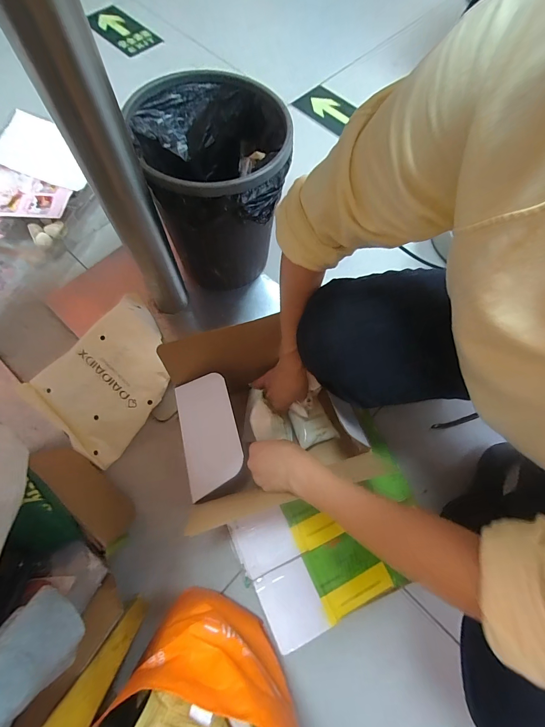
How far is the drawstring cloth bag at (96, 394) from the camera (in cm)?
65.5
